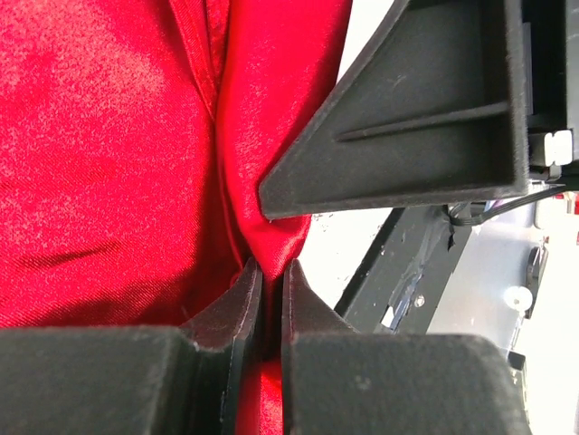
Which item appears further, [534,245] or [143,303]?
[534,245]

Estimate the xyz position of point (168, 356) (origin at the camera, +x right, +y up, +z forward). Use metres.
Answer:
(-0.013, -0.015, 0.038)

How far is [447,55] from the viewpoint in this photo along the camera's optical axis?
101mm

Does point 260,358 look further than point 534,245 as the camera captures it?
No

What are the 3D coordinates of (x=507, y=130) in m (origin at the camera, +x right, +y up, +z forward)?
(0.057, 0.024, 0.092)

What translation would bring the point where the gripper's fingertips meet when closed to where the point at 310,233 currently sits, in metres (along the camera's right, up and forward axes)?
(0.016, 0.013, 0.038)

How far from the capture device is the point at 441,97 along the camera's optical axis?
104mm

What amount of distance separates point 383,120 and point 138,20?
0.264 ft

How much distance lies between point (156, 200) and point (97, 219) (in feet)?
0.064

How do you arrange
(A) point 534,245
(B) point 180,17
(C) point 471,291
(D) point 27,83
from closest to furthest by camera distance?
(D) point 27,83
(B) point 180,17
(C) point 471,291
(A) point 534,245

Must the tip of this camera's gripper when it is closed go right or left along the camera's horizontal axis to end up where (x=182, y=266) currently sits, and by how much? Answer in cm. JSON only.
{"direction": "left", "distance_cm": 3.3}

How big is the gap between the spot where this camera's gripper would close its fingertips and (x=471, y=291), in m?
0.362

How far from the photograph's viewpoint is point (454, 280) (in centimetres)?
37.0

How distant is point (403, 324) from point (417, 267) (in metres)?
0.049

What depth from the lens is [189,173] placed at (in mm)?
127

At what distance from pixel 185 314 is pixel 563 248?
869 millimetres

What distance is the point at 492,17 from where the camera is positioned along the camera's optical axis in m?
0.092

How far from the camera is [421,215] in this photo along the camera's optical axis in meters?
0.294

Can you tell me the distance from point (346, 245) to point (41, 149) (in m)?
0.160

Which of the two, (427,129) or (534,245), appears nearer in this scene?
(427,129)

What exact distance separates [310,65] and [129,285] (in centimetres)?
9.7

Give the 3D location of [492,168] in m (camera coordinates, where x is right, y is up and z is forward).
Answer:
(0.058, 0.016, 0.102)

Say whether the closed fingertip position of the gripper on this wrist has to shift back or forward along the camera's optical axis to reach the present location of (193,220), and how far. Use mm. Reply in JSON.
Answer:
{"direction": "back", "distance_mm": 20}

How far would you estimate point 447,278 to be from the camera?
1.147ft

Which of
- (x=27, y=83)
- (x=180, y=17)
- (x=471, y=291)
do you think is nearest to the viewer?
(x=27, y=83)

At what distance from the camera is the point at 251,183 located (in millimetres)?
125

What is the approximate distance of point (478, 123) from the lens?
102 mm
